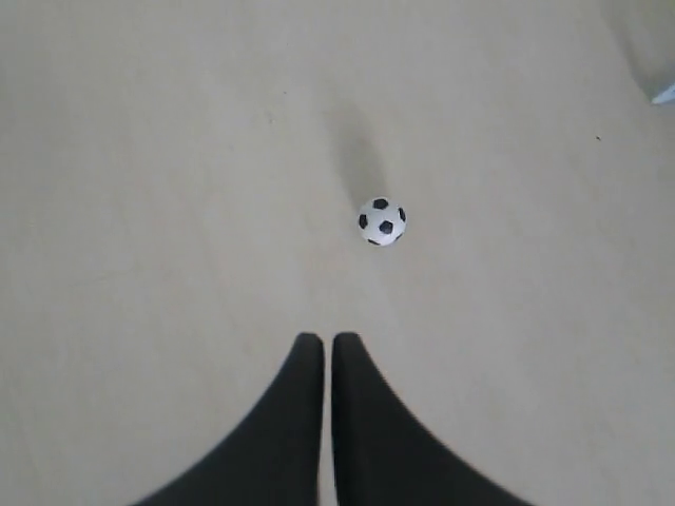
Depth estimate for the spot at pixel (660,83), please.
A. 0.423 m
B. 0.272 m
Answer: A
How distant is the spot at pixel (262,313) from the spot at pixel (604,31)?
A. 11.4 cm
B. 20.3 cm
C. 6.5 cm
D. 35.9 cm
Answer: D
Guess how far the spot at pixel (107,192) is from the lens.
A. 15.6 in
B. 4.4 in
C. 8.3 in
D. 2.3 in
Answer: A
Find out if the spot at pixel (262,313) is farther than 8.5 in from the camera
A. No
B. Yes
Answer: B
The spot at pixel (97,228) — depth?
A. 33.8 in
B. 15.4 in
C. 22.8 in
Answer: B
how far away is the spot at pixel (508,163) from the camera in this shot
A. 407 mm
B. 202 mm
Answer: A
